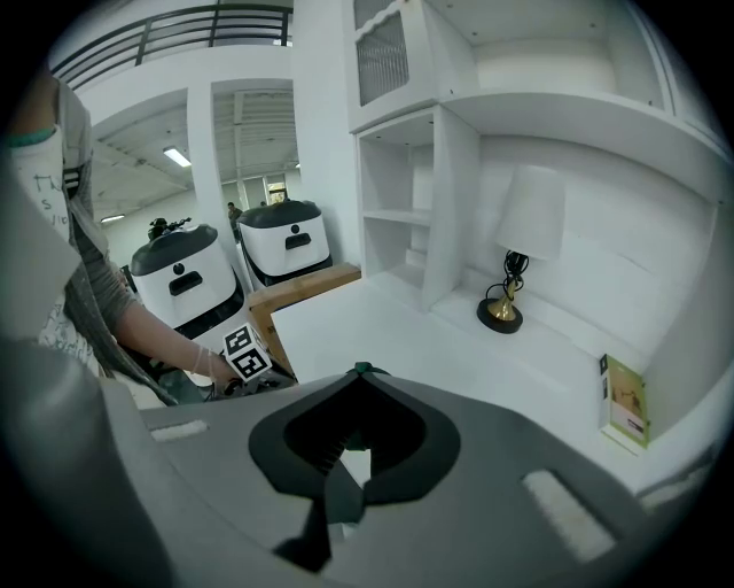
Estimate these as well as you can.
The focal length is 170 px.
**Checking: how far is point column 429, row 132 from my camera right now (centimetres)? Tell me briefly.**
The camera is 35.2 cm from point column 429, row 132.

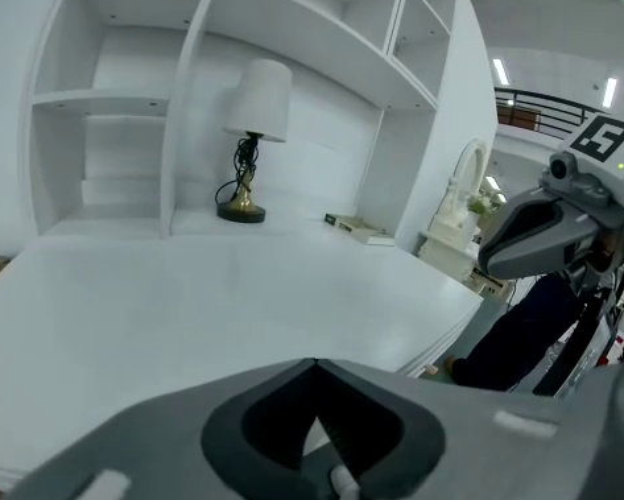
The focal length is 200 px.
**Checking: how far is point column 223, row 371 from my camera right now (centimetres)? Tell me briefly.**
The camera is 14.4 cm from point column 223, row 371.

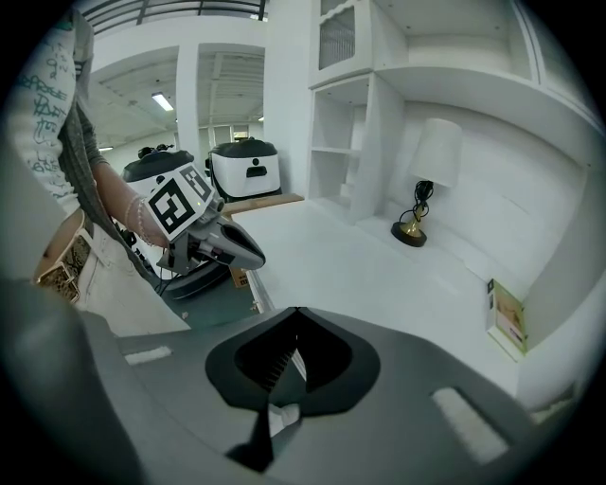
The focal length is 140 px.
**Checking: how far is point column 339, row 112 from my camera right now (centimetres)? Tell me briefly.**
The camera is 51.1 cm from point column 339, row 112.

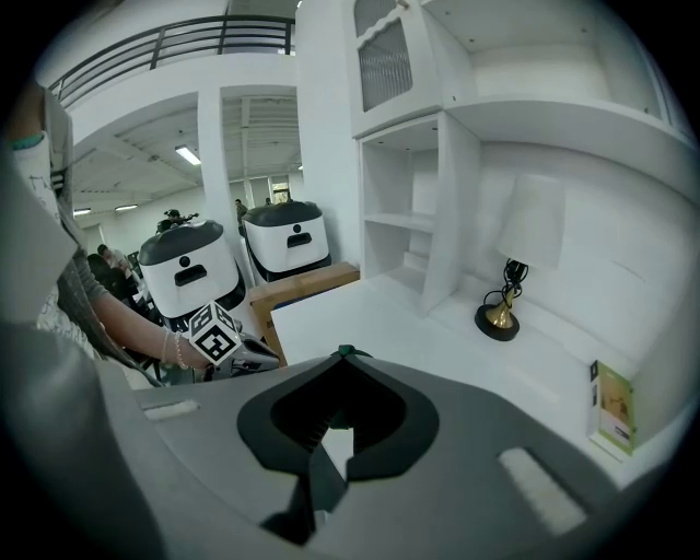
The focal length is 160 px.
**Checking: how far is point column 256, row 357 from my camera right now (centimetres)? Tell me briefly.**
The camera is 29.1 cm from point column 256, row 357.

